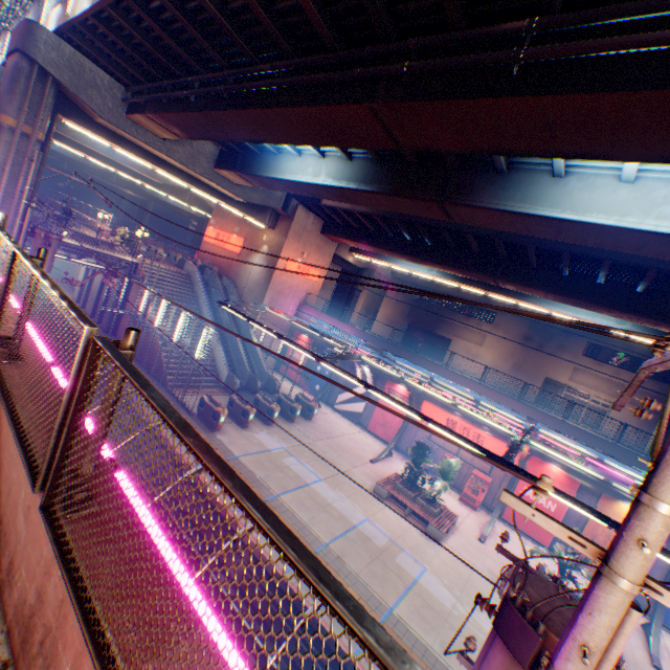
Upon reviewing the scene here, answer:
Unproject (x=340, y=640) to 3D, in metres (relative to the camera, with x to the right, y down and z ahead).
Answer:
(0.17, 8.75, 9.61)

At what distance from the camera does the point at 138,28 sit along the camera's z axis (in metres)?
12.5

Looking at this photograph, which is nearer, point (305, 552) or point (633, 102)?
point (305, 552)

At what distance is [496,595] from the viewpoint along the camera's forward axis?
45.6ft

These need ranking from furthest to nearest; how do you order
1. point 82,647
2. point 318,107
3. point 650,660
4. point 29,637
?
point 650,660 → point 318,107 → point 29,637 → point 82,647

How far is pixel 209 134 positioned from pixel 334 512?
18.3 m

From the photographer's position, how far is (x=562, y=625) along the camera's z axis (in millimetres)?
2836

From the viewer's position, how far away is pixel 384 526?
1554 cm

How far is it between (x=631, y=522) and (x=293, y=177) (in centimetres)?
1879

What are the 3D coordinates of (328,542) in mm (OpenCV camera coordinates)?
(-266, 8132, 13109)

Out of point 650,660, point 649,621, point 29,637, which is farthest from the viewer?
point 649,621

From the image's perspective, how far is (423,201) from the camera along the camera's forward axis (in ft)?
44.5

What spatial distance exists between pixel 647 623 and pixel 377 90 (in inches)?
958

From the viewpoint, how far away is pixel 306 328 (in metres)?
17.5

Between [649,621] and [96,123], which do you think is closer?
[649,621]

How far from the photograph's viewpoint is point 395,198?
14453mm

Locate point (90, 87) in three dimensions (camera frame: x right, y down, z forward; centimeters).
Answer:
(-1206, -1222, 1653)

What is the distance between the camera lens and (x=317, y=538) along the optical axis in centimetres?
1315

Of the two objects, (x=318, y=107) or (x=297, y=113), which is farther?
(x=297, y=113)

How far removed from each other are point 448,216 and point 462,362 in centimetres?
3234

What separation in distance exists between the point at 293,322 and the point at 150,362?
11.3 meters

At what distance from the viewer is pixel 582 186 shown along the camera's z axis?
10281 millimetres

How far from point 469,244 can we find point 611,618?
21.9 metres
